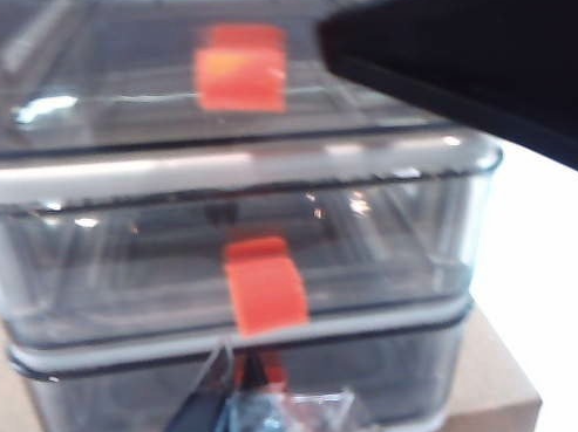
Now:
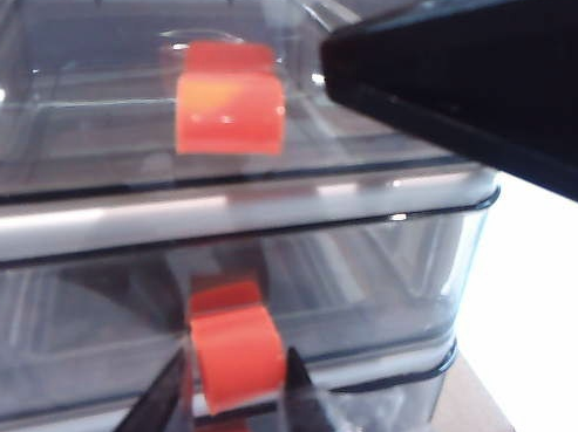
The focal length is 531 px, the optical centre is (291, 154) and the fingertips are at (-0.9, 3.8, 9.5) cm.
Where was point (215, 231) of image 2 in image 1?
[242, 182]
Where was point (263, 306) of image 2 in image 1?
[289, 255]
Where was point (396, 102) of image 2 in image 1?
[381, 71]
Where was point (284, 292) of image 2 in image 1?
[318, 251]
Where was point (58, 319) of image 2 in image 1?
[125, 263]
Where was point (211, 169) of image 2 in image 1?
[240, 130]
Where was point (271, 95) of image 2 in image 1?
[276, 62]
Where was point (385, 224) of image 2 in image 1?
[404, 191]
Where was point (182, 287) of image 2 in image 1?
[222, 239]
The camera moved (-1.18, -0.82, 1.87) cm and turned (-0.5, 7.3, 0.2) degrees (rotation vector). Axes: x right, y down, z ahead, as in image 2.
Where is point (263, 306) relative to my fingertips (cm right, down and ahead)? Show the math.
Match in image 1: (289, 255)
Lens distortion: small
Corrected for the turn = (289, 255) rotated by (0.5, -7.3, -0.2) degrees = (221, 251)
Parallax in y = 251 − 306 = -55 px
Pixels from centre = 251 − 154 = 97 px
Depth = (focal length × move down − pixels from centre × move ahead) / parallax = (531 × (-0.82) − 97 × 1.87) / (-55) = (-435.42 − 181.39) / (-55) = -616.81 / (-55) = 11.2 cm
Right of the camera = (x − centre x) × depth / focal length = (263 − 291) × 11.2 / 531 = -0.6 cm
Down from the camera = (y − centre y) × depth / focal length = (306 − 154) × 11.2 / 531 = 3.2 cm
From the fingertips = (right, down, depth) − fingertips = (-0.6, 3.2, 11.2) − (-0.9, 3.8, 9.5) = (0.3, -0.6, 1.7) cm
Between the fingers? no
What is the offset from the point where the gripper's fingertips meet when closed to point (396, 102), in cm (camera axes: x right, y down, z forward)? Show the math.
Match in image 1: (381, 71)
Lens distortion: small
Corrected for the turn = (381, 71) rotated by (0.5, -7.3, -0.2) degrees = (312, 67)
Parallax in x = 312 − 396 = -84 px
Pixels from centre = 312 − 291 = 21 px
Depth = (focal length × move right − pixels from centre × move ahead) / parallax = (531 × (-1.18) − 21 × 1.87) / (-84) = (-626.58 − 39.27) / (-84) = -665.85 / (-84) = 7.9 cm
Right of the camera = (x − centre x) × depth / focal length = (396 − 291) × 7.9 / 531 = 1.6 cm
Down from the camera = (y − centre y) × depth / focal length = (102 − 154) × 7.9 / 531 = -0.8 cm
From the fingertips = (right, down, depth) − fingertips = (1.6, -0.8, 7.9) − (-0.9, 3.8, 9.5) = (2.5, -4.6, -1.6) cm
Between the fingers? no
